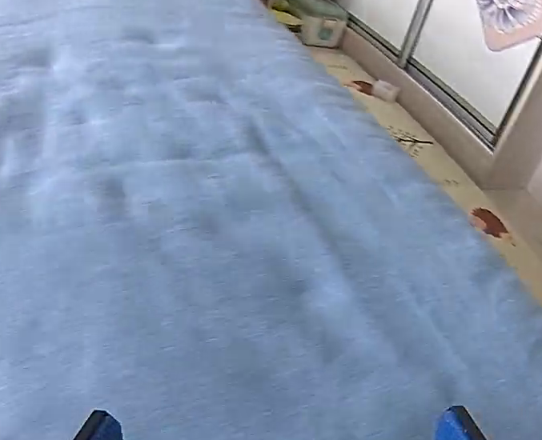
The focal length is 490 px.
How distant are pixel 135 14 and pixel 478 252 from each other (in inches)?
16.25

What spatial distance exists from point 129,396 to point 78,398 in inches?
0.73

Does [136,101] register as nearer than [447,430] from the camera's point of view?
No

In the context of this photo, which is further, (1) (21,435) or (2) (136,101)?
(2) (136,101)

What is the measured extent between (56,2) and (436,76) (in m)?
1.450

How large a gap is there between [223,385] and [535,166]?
1.594 meters

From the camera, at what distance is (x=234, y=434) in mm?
160

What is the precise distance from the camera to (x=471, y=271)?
27.1 centimetres

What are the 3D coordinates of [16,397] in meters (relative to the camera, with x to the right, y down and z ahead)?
(-0.092, 0.061, 0.152)

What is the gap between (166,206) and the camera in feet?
0.824

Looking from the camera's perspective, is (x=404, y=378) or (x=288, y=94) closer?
(x=404, y=378)

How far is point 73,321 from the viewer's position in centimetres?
18.2

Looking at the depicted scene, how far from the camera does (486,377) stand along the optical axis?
0.207 m

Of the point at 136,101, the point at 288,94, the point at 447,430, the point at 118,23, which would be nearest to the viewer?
the point at 447,430

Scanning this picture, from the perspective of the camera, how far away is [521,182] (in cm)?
150.5

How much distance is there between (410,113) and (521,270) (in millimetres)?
768

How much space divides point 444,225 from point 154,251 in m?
0.185

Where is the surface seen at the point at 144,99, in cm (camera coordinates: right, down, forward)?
(-9.0, -8.8, 34.1)

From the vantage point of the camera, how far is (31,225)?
8.66 inches

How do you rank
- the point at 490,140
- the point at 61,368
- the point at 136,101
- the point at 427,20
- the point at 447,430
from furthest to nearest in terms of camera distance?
the point at 427,20 > the point at 490,140 > the point at 136,101 > the point at 61,368 > the point at 447,430

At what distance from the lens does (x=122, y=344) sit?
0.179 m

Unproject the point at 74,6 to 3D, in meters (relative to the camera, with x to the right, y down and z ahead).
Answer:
(-0.217, -0.246, 0.485)

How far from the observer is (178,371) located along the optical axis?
0.175m
